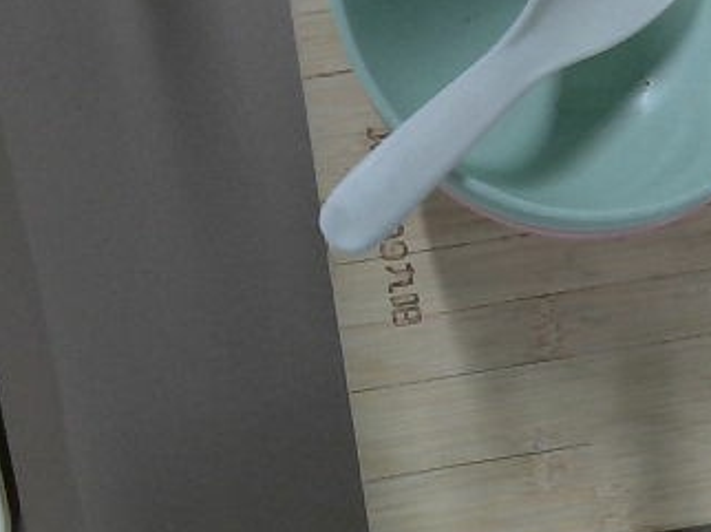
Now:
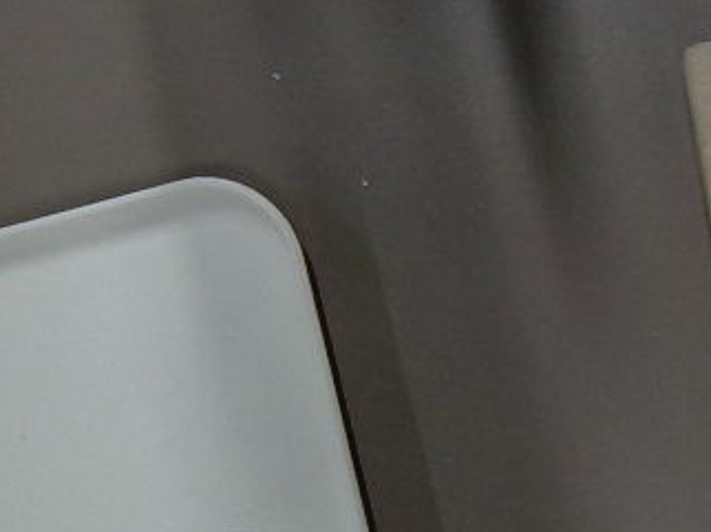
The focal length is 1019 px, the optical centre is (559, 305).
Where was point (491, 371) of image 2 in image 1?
[100, 209]
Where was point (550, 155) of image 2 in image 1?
[161, 12]
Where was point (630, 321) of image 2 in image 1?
[229, 162]
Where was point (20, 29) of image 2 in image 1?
out of view
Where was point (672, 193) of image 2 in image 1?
[270, 47]
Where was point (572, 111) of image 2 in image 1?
out of view
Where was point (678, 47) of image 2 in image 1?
out of view
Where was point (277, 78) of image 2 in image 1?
out of view
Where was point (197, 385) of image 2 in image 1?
out of view
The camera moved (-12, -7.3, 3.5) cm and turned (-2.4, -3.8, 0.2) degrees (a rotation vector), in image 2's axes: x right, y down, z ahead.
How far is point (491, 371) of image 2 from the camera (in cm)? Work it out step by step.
Same point in image 1: (100, 209)
Lens distortion: small
Without the rotation = (100, 209) rotated by (2.4, 3.8, -0.2) degrees = (177, 170)
Disparity in x = 177 - 491 = -314 px
Pixels from centre = 177 - 559 = -382 px
Depth = (focal length * move right - pixels from centre * move ahead) / disparity = (1019 * (-12) - (-382) * 3.5) / (-314) = (-12228 - (-1337)) / (-314) = -10891 / (-314) = 34.7 cm
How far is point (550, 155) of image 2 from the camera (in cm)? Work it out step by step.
Same point in image 1: (161, 12)
Lens distortion: small
Without the rotation = (161, 12) rotated by (2.4, 3.8, -0.2) degrees = (231, -26)
Disparity in x = 231 - 550 = -319 px
Pixels from centre = 231 - 559 = -328 px
Depth = (focal length * move right - pixels from centre * move ahead) / disparity = (1019 * (-12) - (-328) * 3.5) / (-319) = (-12228 - (-1148)) / (-319) = -11080 / (-319) = 34.7 cm
